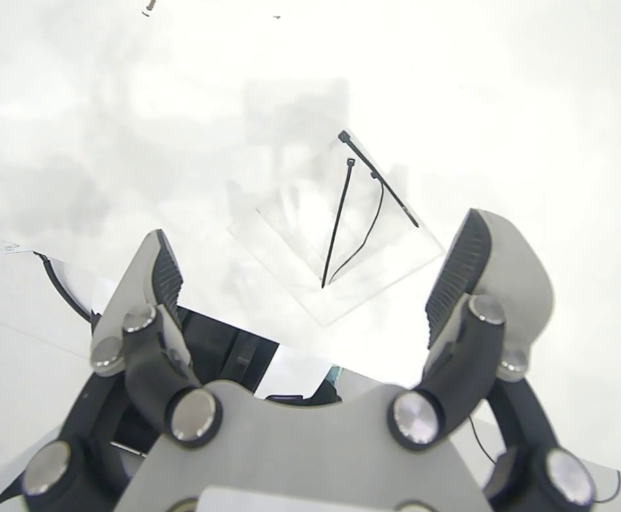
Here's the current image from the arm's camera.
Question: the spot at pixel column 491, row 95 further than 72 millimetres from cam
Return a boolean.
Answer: true

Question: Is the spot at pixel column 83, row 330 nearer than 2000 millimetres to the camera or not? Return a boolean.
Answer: true

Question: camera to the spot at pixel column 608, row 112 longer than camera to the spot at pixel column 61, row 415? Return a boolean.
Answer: false

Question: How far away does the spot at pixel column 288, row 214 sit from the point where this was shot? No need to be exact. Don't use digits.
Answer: two hundred twelve millimetres

